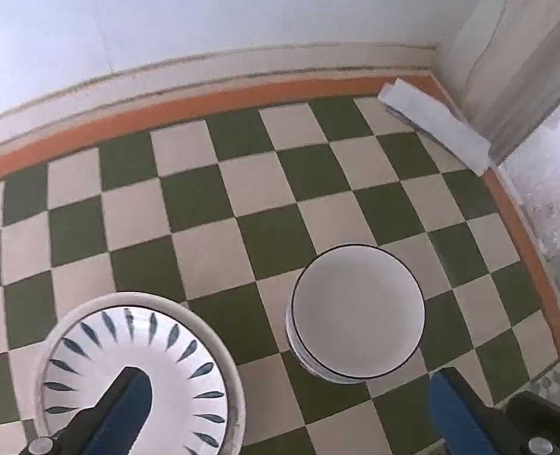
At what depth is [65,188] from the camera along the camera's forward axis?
0.403m

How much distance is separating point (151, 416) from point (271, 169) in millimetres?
314

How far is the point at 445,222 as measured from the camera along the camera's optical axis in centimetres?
45.2

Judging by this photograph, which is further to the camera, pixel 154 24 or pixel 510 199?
pixel 510 199

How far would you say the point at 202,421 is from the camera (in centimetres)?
28.5

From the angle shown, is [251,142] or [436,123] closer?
[251,142]

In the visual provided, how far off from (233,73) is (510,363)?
1.849 ft

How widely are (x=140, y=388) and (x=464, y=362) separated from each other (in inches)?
15.46

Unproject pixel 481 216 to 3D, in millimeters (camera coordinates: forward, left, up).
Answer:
(468, -290, 21)

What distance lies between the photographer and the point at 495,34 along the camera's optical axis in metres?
0.467

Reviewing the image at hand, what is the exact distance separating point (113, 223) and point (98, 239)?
26 millimetres

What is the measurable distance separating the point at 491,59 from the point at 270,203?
459 mm

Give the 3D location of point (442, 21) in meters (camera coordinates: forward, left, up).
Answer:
(0.517, -0.280, 0.371)

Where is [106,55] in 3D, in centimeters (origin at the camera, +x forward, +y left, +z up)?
(40.8, 23.1, 23.7)

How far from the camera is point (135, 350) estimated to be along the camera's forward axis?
30.8 centimetres

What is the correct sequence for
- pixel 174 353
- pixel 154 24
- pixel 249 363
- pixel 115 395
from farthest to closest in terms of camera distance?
pixel 154 24, pixel 249 363, pixel 174 353, pixel 115 395

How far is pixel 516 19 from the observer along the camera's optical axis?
0.417 m

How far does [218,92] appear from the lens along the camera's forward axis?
0.502m

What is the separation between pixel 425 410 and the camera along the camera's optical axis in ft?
1.114

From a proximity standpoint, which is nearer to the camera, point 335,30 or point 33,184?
point 33,184

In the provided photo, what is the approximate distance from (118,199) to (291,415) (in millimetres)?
312

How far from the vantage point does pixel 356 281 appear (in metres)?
0.308

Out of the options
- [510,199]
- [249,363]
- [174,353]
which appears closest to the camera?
[174,353]
